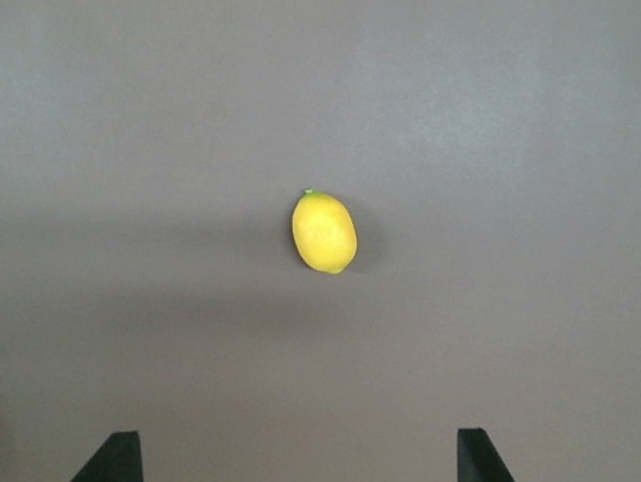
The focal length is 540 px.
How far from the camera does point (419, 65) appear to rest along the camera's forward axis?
1.846ft

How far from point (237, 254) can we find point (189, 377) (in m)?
0.160

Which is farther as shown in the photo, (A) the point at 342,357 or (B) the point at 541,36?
(A) the point at 342,357

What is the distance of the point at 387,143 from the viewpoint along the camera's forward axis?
580 mm

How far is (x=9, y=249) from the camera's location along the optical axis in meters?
0.630

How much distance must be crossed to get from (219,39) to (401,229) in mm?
283

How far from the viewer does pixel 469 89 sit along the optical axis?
1.846 ft

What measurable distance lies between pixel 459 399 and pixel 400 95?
35.2 centimetres

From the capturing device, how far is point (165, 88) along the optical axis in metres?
0.586

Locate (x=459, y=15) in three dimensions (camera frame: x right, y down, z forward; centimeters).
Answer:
(14.5, -23.3, 55.0)

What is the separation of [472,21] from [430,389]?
40.7cm

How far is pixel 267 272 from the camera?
2.012ft

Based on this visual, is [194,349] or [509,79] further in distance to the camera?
[194,349]

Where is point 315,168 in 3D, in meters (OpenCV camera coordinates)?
(-0.005, -0.079, 0.590)

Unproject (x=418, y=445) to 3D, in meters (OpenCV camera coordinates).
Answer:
(0.116, 0.242, 0.632)

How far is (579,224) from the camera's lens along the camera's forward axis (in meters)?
0.576

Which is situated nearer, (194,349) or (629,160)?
(629,160)

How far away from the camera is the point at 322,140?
0.585 m

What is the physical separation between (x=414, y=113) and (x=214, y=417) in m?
0.422

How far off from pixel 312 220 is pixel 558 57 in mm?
307

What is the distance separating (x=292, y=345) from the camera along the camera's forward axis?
0.625 meters
